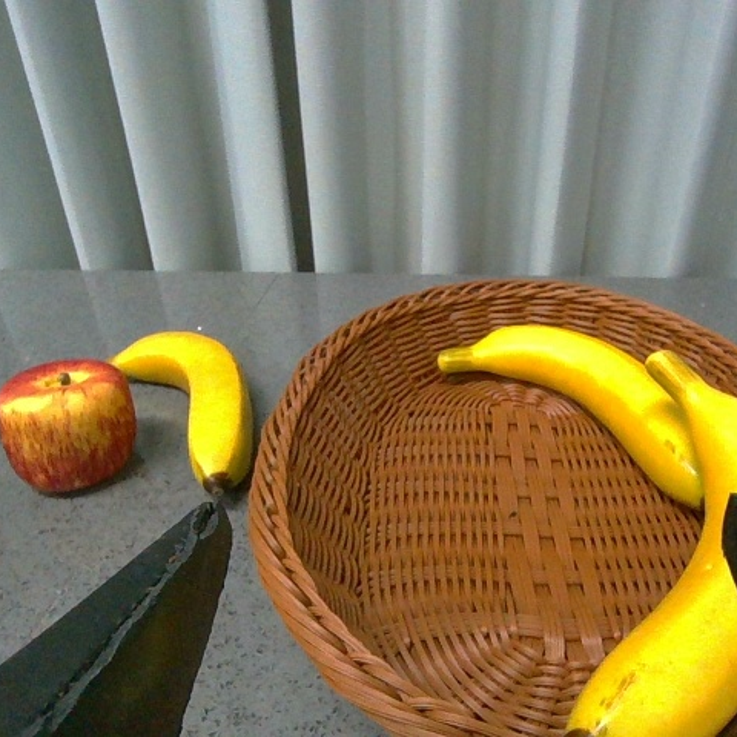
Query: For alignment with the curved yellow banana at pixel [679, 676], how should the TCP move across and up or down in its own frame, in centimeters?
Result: Move 7.6cm to the right and 10.5cm down.
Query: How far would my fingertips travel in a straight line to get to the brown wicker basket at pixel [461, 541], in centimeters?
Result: roughly 20.3cm
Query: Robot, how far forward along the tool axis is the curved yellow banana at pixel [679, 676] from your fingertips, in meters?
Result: 0.041m along the approach axis.
